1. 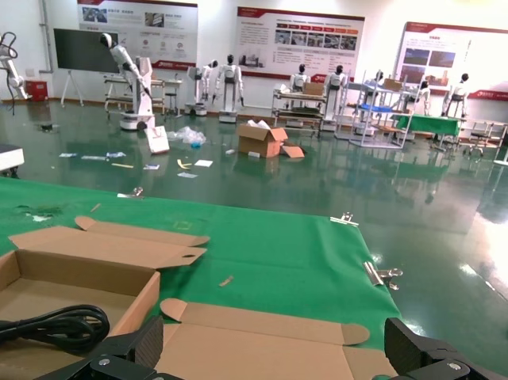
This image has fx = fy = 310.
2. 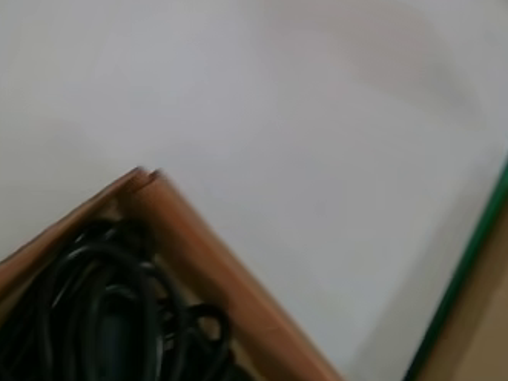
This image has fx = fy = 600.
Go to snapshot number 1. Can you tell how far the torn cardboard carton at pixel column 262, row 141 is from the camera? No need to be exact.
Roughly 4.3 meters from the viewpoint.
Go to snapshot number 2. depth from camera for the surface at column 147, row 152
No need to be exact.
About 0.3 meters.
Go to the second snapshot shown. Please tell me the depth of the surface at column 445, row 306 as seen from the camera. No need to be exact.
Roughly 0.4 meters from the viewpoint.
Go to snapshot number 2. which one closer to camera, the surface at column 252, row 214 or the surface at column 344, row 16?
The surface at column 252, row 214 is nearer the lens.
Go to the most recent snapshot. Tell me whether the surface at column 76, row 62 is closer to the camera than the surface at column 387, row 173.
yes
